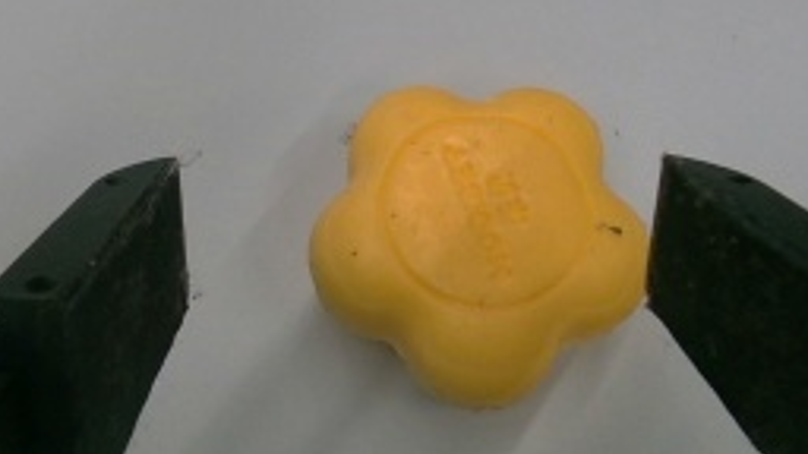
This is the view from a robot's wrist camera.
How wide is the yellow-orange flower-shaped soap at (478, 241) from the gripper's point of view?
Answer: 2.4 in
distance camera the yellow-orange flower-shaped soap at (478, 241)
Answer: 4.9 in
